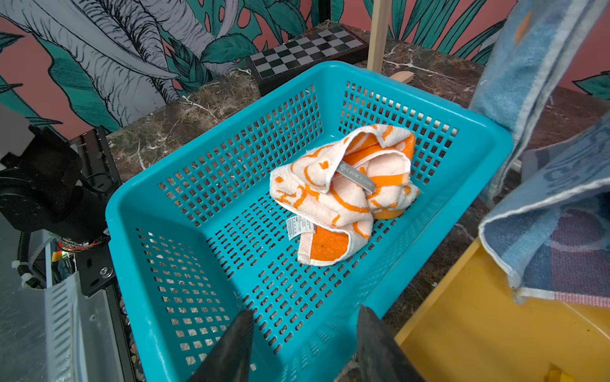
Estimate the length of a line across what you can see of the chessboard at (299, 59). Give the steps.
Physical size ≈ 27.3 cm
Edge pixels: (253, 76), (359, 38)
Size in pixels = √((359 - 253)² + (76 - 38)²) = 113 px
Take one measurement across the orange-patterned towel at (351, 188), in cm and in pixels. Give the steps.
Physical size ≈ 11.0 cm
Edge pixels: (330, 144), (371, 230)
Size in pixels = √((371 - 330)² + (230 - 144)²) = 95 px
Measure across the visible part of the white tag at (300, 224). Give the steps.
Physical size ≈ 3.4 cm
Edge pixels: (287, 229), (311, 221)
Size in pixels = √((311 - 287)² + (229 - 221)²) = 25 px
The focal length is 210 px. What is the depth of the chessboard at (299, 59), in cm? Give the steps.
Depth = focal length × physical size / size in pixels = 210 × 27.3 / 113 = 50.7 cm
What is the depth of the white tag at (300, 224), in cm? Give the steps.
Depth = focal length × physical size / size in pixels = 210 × 3.4 / 25 = 28.6 cm
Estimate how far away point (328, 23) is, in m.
0.67
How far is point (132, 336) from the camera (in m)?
0.25
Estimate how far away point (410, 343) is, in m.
0.21
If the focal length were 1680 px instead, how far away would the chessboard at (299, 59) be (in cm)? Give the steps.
Depth = focal length × physical size / size in pixels = 1680 × 27.3 / 113 = 405.9 cm
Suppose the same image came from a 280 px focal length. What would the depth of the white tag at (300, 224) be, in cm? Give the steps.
Depth = focal length × physical size / size in pixels = 280 × 3.4 / 25 = 38.1 cm
